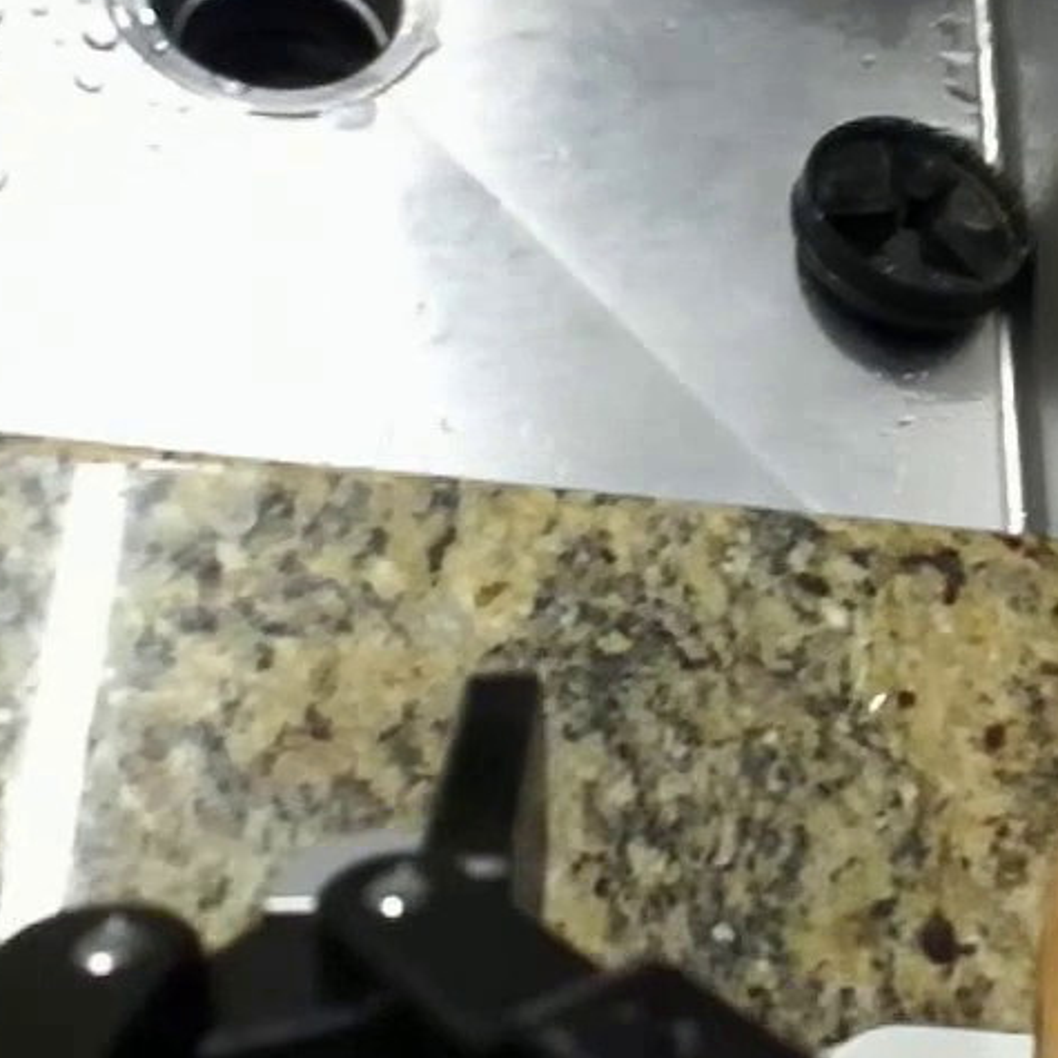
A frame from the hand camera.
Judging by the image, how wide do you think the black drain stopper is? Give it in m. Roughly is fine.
0.09 m.

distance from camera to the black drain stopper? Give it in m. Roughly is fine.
0.57 m.

